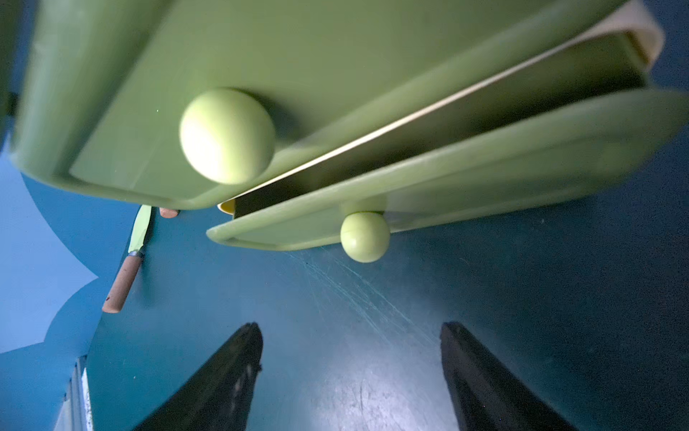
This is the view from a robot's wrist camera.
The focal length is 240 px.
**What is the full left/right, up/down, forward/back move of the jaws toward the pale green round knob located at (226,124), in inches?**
1.1 inches to the left, then 3.1 inches up, then 0.3 inches back

